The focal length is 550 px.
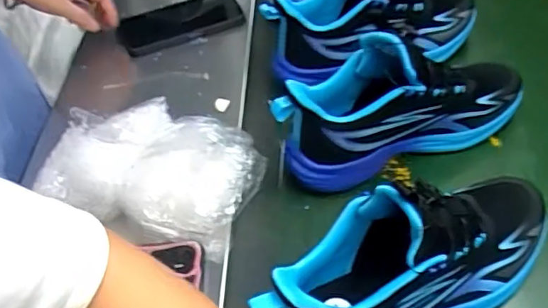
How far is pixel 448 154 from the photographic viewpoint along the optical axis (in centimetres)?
61.5

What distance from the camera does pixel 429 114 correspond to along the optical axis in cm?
55.7

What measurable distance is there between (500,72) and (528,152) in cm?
9.5

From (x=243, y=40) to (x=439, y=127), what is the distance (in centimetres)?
33.3

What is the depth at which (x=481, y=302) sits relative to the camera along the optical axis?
1.532 ft

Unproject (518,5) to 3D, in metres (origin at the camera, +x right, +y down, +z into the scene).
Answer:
(0.369, -0.224, 0.819)

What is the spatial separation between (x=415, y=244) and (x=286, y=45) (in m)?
0.335

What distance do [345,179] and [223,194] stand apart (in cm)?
13.1

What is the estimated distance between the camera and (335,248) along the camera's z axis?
0.450 meters

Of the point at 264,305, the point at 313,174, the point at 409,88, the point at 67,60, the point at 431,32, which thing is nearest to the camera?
the point at 264,305

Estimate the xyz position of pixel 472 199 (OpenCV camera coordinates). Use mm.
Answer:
(182, 41, 491)

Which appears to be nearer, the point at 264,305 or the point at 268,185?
the point at 264,305

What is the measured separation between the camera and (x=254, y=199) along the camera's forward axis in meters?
0.578

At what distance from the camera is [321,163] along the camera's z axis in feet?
1.851

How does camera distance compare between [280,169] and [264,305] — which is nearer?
[264,305]

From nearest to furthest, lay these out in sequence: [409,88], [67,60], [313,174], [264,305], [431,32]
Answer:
[264,305]
[409,88]
[313,174]
[431,32]
[67,60]

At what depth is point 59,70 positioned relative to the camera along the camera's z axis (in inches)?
40.65

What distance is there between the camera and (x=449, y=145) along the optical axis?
0.610 metres

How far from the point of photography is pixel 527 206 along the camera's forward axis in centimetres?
49.9

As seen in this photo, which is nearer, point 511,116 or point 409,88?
point 409,88

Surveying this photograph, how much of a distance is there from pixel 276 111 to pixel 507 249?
0.808 ft

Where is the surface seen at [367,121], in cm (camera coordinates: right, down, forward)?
(9.1, -3.2, 52.7)

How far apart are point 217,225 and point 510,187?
283 mm
